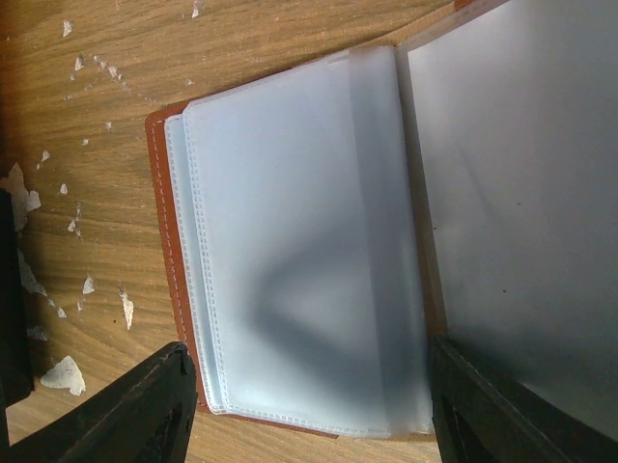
Tell me how far it is between the surface at x=572, y=360 and the surface at x=430, y=43.
(A) 8 centimetres (B) 5 centimetres (C) 12 centimetres (D) 3 centimetres
=> (A)
Looking at this photo, what's the depth of the surface at x=266, y=393?
(A) 11 centimetres (B) 7 centimetres
=> (A)
Estimate depth: the surface at x=572, y=360.
(A) 16 centimetres (B) 8 centimetres
=> (B)
Check whether the distance from the camera to the surface at x=528, y=141 is below 12 centimetres.
(A) No (B) Yes
=> (B)
Taking 10 centimetres as the threshold, is the surface at x=379, y=113 beyond it from the camera?
(A) Yes (B) No
=> (B)
